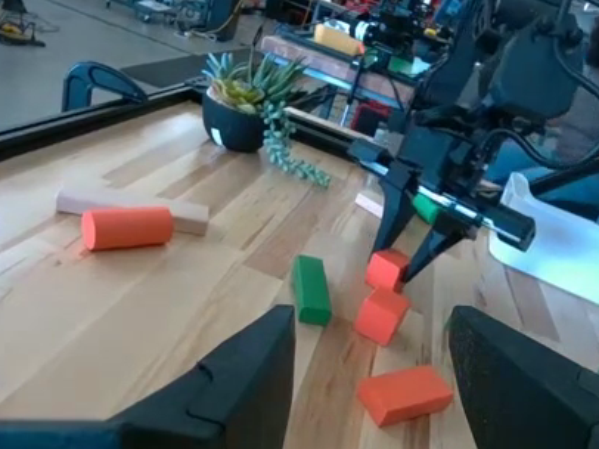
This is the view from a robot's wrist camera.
Operator: Which way should I push the green cube at column 313, row 303 to get it closer to the red block at column 404, row 395: right or left, from the camera's view?
Robot: right
Operator: Sweeping across the image from its right edge, which of the green cube at column 313, row 303 or the red block at column 404, row 395 would the gripper draw level with first?
Robot: the red block
Operator: Nudging the white tray at column 589, row 257 so it sits further from the image's vertical centre line means moving it which way, right or left?
Robot: right
